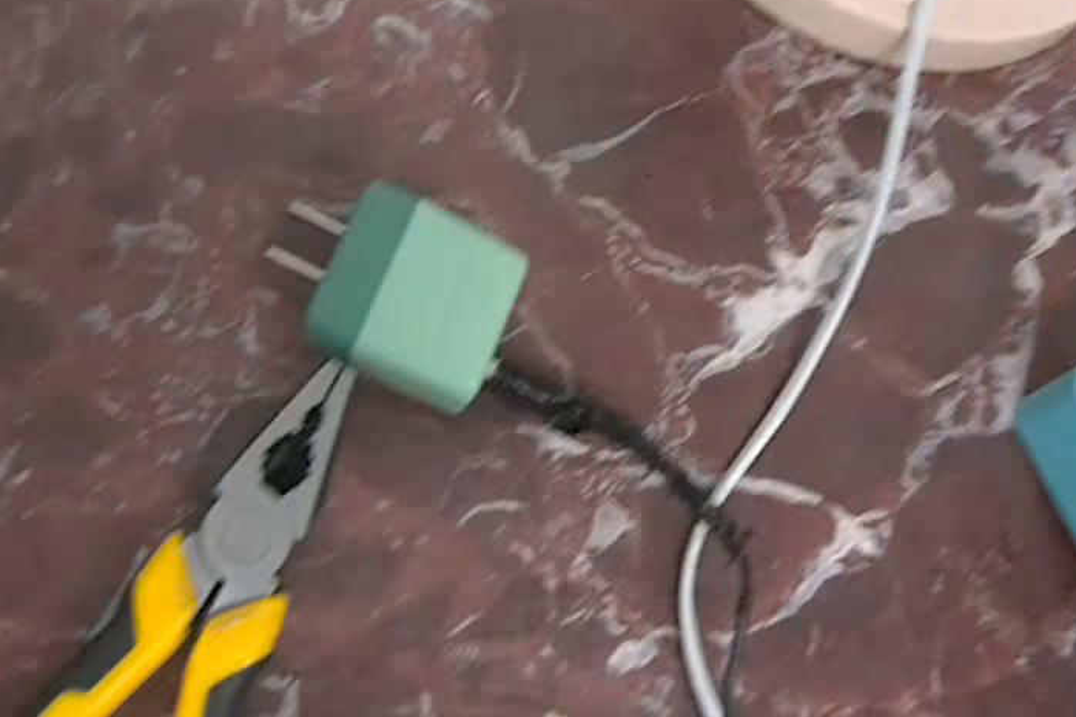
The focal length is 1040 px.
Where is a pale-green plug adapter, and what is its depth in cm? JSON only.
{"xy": [420, 281], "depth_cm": 25.7}
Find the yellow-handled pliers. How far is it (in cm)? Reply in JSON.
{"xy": [204, 589], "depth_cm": 23.6}
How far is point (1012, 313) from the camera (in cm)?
33.4
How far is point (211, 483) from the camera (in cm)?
25.8
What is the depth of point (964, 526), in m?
0.309
